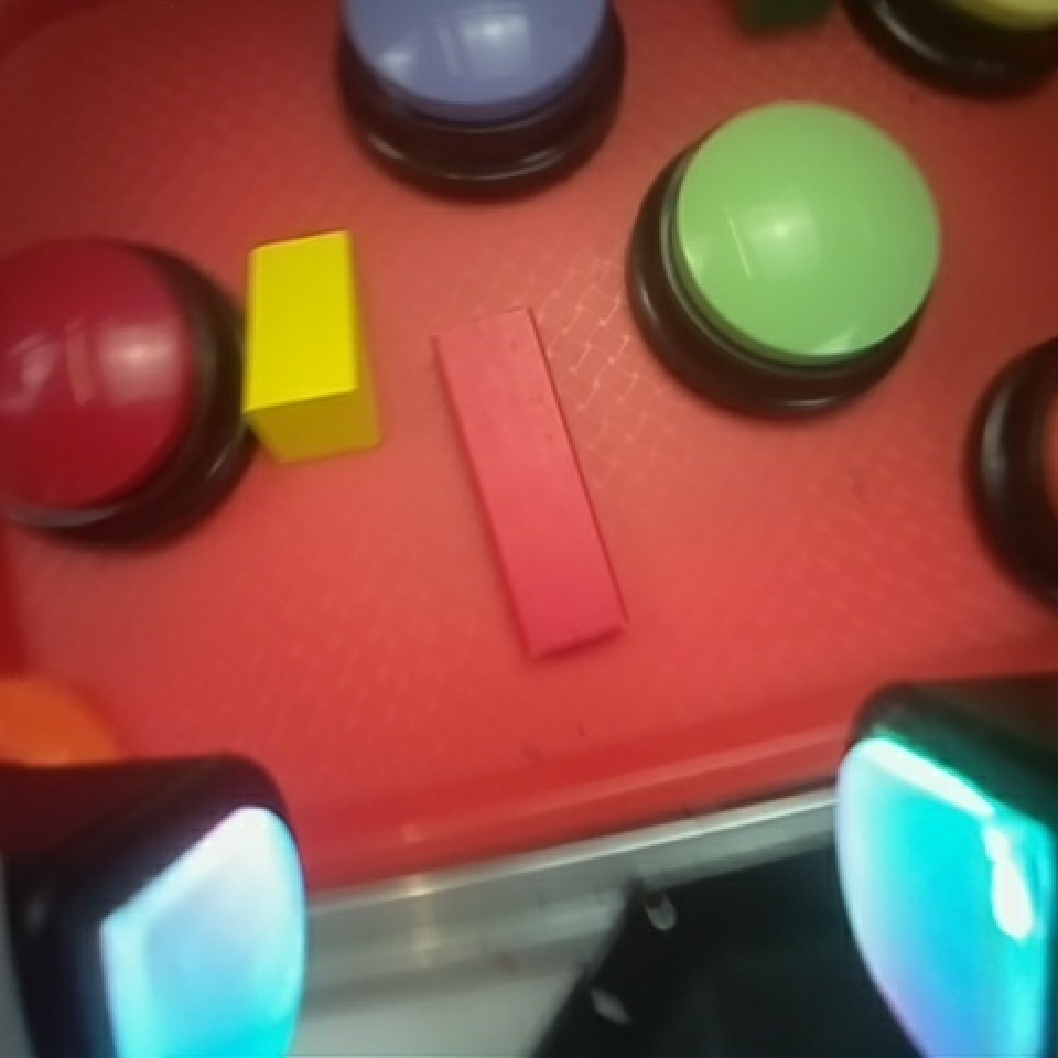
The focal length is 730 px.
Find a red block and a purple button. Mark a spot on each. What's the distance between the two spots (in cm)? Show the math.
Red block: at (530, 479), depth ~ 20.1 cm
Purple button: at (477, 69), depth ~ 19.4 cm
Gap across the image ~ 11.4 cm
Depth gap = 20.1 - 19.4 = 0.7 cm
Distance = sqrt(gap across the image**2 + depth gap**2) = sqrt(11.4**2 + 0.7**2) = 11.4 cm
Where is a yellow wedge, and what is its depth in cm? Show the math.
Position in the image: (314, 347)
Edge pixels: (286, 241), (317, 456)
Apparent span = sqrt((317 - 286)**2 + (456 - 241)**2) = 217 px
Physical span ~ 6.4 cm
Depth = focal length * physical span / apparent span = 730 * 6.4 / 217 = 21.5 cm
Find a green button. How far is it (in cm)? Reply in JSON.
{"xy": [799, 239], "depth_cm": 18.8}
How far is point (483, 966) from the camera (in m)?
0.20
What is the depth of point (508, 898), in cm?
19.8
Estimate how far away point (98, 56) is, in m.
0.22
